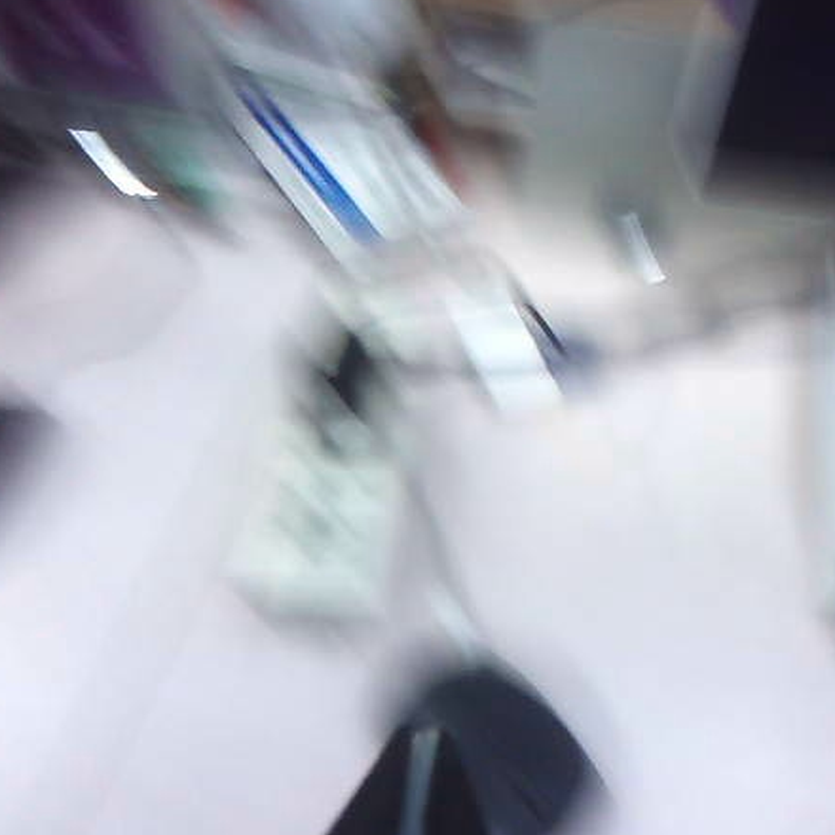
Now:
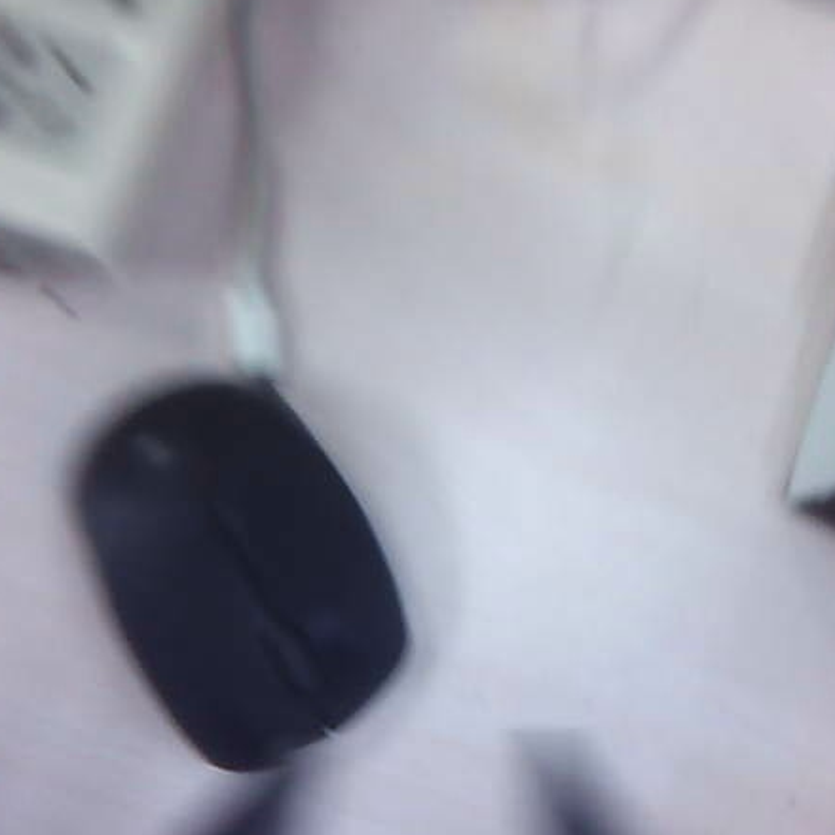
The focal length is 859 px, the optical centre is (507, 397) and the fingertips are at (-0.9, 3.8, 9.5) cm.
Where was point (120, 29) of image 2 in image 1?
[368, 503]
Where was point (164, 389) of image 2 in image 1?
[428, 687]
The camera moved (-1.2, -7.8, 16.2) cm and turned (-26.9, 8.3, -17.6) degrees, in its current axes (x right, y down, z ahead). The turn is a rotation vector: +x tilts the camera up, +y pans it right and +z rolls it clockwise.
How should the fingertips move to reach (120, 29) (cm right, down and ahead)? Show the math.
Same point in image 1: (368, 503)
Lens distortion: small
Without the rotation = (368, 503) rotated by (26.9, -8.3, 17.6) degrees = (260, 13)
Shift in x = 260 - 120 = 140 px
Pixels from centre = 260 - 507 = -247 px
Depth = (focal length * move right - pixels from centre * move ahead) / shift = (859 * (-1.2) - (-247) * 16.2) / 140 = (-1030.8 - (-4001.4)) / 140 = 2970.6 / 140 = 21.2 cm
Right of the camera = (x - centre x) * depth / focal length = (120 - 507) * 21.2 / 859 = -9.6 cm
Down from the camera = (y - centre y) * depth / focal length = (29 - 397) * 21.2 / 859 = -9.1 cm
From the fingertips = (right, down, depth) - fingertips = (-9.6, -9.1, 21.2) - (-0.9, 3.8, 9.5) = (-8.7, -12.9, 11.7) cm
Would the fingertips close on that exact spot? no
